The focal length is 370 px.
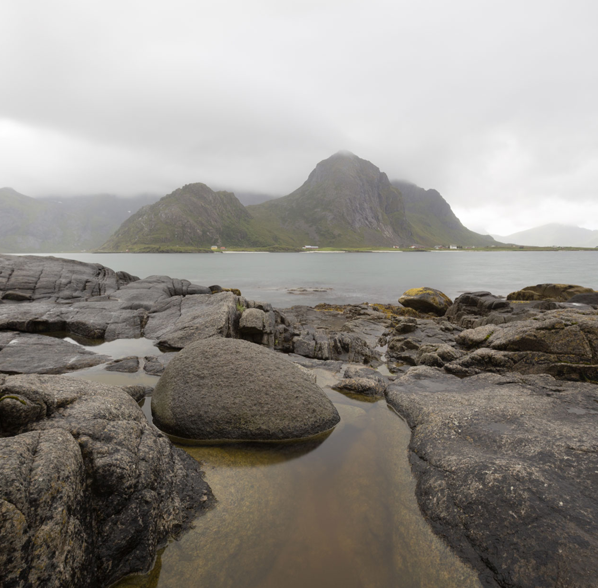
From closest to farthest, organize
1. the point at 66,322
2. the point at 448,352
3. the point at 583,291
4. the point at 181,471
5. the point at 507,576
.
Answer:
the point at 507,576 < the point at 181,471 < the point at 448,352 < the point at 66,322 < the point at 583,291

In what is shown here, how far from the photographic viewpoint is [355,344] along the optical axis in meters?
16.2

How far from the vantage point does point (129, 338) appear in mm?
17419

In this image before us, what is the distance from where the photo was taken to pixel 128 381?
11788 mm

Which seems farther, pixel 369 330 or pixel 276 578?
pixel 369 330

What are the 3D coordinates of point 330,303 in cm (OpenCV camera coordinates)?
(349, 86, 3629)

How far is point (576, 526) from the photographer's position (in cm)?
478

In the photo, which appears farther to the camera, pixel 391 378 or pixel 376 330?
pixel 376 330

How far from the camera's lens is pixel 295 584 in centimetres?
498

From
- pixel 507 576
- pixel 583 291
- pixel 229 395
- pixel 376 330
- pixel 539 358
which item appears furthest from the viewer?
pixel 583 291

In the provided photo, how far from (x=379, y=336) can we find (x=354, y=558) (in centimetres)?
1569

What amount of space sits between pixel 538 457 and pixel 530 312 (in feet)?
47.1

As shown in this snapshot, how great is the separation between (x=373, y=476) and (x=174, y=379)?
4.92 meters

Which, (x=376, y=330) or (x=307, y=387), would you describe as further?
(x=376, y=330)

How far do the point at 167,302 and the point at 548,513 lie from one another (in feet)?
66.1

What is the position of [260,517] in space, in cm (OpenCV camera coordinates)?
(-49, 334, 614)

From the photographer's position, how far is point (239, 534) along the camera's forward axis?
19.2 ft

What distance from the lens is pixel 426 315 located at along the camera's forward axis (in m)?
28.4

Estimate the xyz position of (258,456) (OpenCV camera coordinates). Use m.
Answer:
(-0.68, 3.15, 7.83)

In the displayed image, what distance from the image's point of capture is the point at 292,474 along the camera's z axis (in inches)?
284

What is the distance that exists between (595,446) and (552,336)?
503 centimetres

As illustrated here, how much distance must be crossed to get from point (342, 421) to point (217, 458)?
9.83 feet

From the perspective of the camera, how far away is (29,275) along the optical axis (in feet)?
91.3
